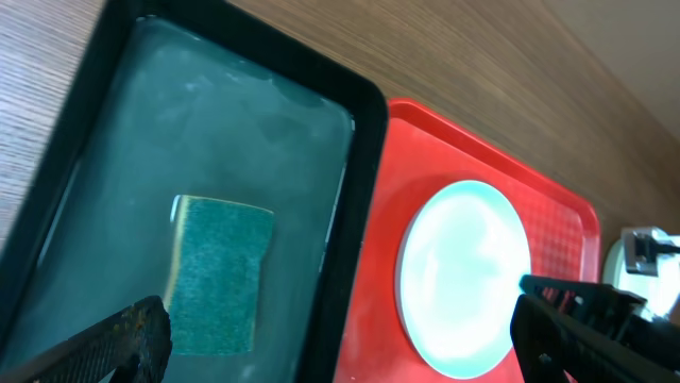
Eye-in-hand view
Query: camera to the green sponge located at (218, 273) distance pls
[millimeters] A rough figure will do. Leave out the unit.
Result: 204
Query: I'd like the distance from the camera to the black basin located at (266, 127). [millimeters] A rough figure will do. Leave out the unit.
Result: 254
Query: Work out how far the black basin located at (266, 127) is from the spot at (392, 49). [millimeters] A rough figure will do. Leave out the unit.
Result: 152
